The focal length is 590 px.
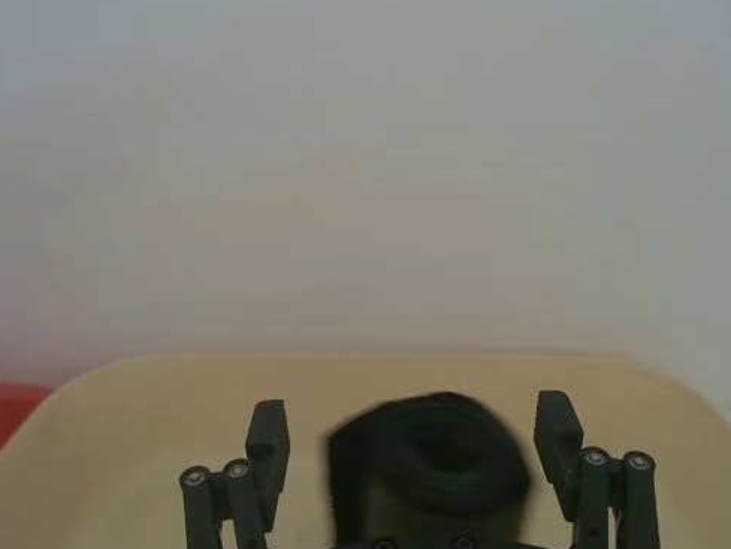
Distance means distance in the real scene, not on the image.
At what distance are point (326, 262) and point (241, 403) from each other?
3.61 inches

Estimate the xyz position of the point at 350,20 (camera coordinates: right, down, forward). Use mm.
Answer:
(-6, -112, 264)

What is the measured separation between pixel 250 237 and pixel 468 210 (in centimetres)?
11.6

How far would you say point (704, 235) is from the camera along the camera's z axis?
0.950 feet

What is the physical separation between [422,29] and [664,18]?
0.104m

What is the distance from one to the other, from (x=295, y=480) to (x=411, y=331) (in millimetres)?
108

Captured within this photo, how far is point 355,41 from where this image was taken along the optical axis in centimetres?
26.8

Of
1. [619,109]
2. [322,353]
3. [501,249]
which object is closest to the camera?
[619,109]

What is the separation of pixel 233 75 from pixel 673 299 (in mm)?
251

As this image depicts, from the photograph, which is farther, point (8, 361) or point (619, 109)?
point (8, 361)

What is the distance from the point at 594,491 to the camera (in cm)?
13.7

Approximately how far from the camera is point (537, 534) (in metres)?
0.299

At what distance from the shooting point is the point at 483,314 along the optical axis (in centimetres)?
32.3

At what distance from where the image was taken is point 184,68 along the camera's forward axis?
282mm

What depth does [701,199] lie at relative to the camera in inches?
11.10

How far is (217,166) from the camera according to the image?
0.302 meters

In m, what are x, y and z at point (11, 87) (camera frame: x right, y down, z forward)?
(-0.172, -0.091, 0.294)

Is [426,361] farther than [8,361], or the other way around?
[8,361]

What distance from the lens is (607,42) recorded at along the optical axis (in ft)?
0.842

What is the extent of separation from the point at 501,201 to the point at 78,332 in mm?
258

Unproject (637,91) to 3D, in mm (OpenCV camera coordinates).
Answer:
(123, -83, 264)

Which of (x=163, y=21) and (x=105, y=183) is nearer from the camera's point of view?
(x=163, y=21)

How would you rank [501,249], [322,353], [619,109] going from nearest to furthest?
1. [619,109]
2. [501,249]
3. [322,353]
